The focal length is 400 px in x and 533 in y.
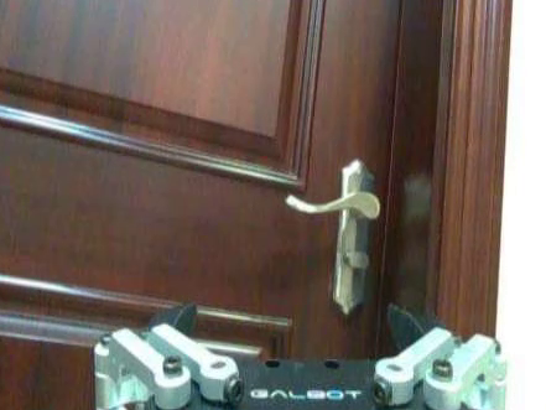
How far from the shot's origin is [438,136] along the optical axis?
0.458 m

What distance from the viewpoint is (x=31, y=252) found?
43.6cm

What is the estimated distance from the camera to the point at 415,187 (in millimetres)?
482

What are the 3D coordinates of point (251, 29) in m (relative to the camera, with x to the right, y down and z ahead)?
(-0.026, -0.170, 0.506)

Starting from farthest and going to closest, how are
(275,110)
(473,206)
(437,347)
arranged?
(275,110)
(473,206)
(437,347)

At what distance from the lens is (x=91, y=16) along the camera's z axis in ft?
1.503

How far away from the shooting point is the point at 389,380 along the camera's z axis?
0.123 metres

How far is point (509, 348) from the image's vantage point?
1.518 feet

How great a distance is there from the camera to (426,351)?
13.6 cm

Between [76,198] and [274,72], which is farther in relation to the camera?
[274,72]

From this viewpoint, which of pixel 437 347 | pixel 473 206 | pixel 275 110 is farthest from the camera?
pixel 275 110

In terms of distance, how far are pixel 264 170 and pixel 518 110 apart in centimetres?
31.4

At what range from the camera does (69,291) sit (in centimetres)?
44.4

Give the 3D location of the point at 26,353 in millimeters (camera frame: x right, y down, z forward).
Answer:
(-264, 119, 432)

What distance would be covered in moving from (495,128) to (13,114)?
1.764 feet

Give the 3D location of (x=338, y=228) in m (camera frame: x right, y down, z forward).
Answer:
(0.085, 0.022, 0.520)

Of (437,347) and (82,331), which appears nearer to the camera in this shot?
(437,347)

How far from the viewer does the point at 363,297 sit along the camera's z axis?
1.703ft

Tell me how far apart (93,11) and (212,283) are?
0.276 metres

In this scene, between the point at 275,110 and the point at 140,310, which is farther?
the point at 275,110

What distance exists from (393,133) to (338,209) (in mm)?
132

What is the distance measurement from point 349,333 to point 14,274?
39.3 centimetres

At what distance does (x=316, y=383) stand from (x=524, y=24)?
51.3 centimetres
